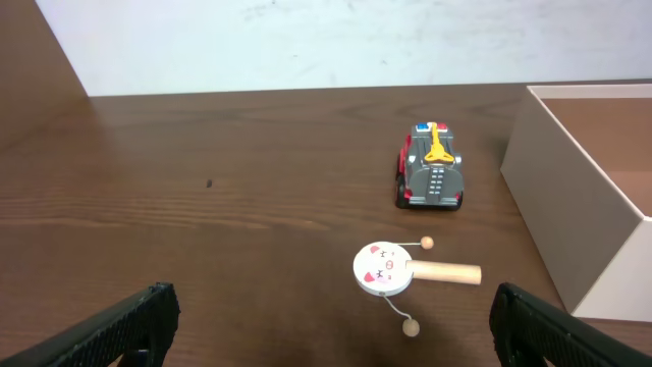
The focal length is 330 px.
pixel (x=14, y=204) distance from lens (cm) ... 40.2
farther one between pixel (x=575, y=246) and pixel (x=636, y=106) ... pixel (x=636, y=106)
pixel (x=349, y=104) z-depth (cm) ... 55.4
